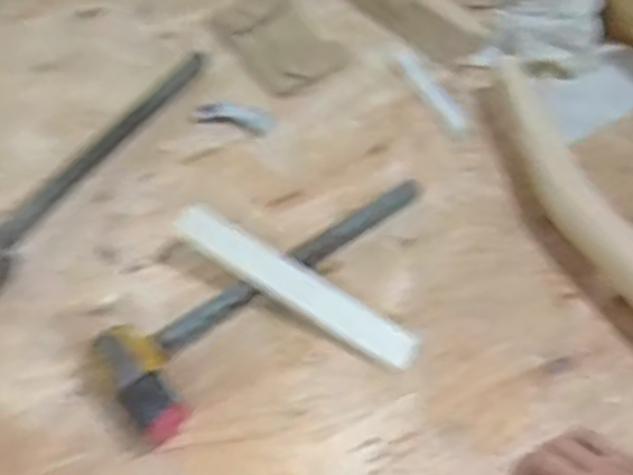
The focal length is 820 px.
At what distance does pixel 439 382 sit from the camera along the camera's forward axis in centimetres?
67.7

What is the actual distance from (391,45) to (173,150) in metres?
0.260

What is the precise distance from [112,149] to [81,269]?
12.0cm

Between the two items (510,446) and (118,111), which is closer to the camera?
(510,446)

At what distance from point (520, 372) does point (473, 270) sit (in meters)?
0.104

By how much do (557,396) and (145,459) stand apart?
1.099 feet

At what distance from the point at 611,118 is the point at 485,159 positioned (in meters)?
0.145

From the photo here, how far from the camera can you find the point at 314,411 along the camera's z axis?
662 mm

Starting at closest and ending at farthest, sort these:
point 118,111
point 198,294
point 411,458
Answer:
point 411,458 < point 198,294 < point 118,111

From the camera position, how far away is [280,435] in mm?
653

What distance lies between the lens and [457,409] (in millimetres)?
668

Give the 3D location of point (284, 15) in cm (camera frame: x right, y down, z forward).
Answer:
(-3.4, -23.9, 88.5)

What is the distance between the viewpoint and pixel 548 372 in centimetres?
68.2

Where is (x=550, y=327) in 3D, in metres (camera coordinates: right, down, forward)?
(0.206, 0.079, 0.703)

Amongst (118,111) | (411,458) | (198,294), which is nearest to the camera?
(411,458)

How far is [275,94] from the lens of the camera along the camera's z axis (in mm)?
826

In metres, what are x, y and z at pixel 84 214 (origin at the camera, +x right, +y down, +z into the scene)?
(-0.207, -0.021, 0.756)

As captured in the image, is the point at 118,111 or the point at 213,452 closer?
the point at 213,452

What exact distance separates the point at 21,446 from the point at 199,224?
215 mm

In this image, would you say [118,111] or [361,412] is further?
[118,111]

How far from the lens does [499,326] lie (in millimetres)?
707

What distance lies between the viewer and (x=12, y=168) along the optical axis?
2.534ft

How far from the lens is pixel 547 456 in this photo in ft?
1.861
